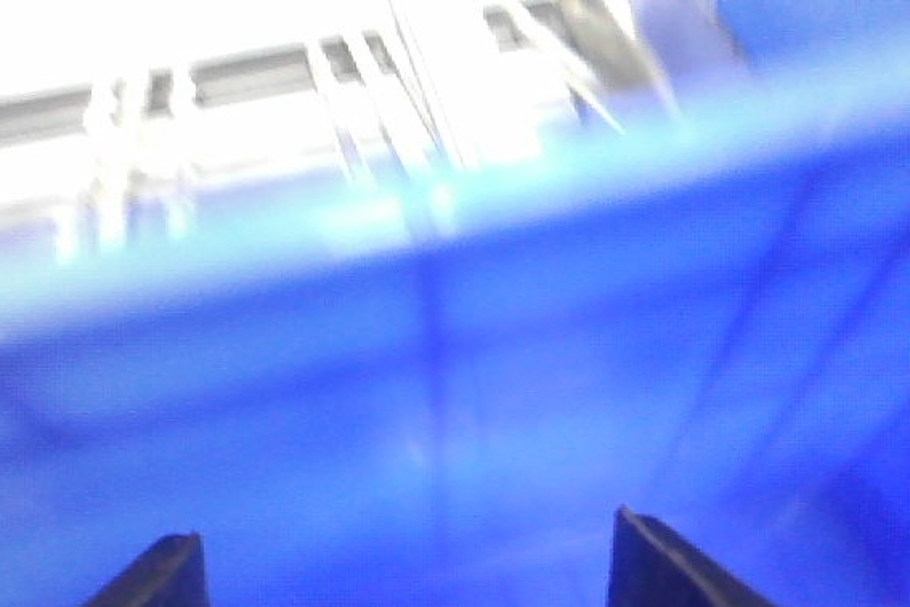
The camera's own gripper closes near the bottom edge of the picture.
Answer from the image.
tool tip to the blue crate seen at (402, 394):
49 millimetres
